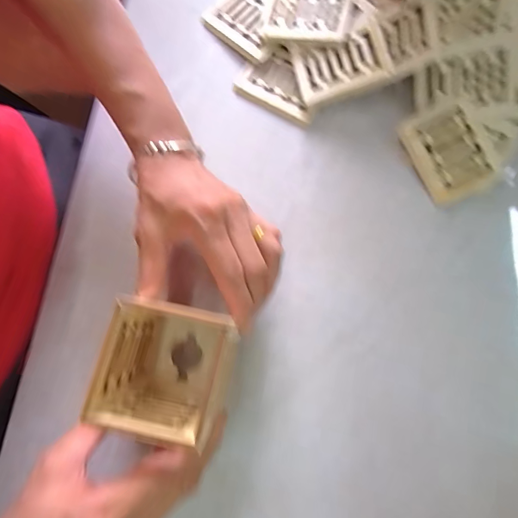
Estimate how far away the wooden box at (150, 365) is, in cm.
23.2
